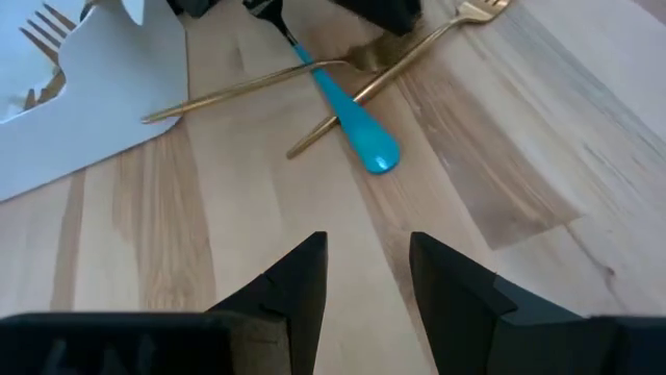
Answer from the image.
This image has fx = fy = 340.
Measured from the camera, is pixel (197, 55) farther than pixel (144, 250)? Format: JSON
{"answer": true}
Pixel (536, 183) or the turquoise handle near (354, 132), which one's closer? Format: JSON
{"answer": "pixel (536, 183)"}
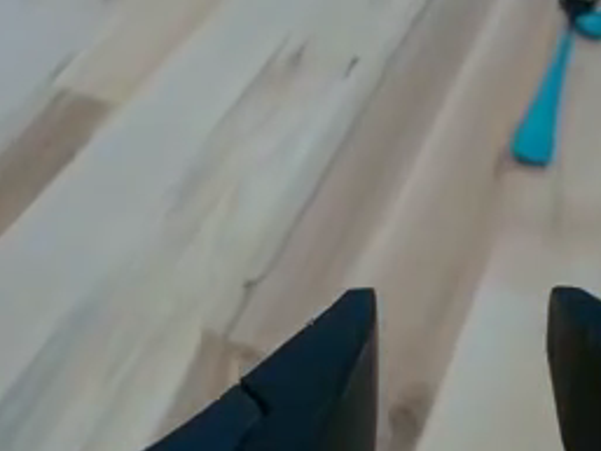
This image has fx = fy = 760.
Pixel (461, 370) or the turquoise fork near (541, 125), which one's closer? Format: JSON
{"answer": "pixel (461, 370)"}
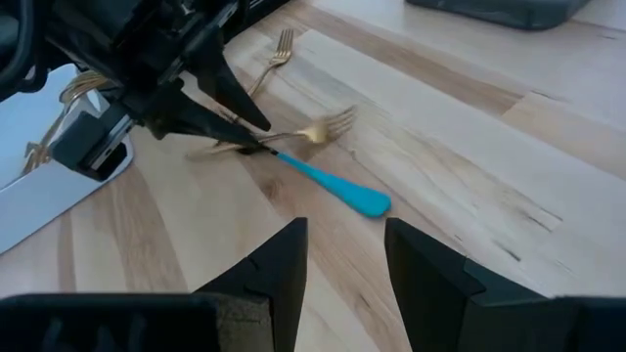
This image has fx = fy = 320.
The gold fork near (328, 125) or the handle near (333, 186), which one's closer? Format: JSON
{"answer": "handle"}
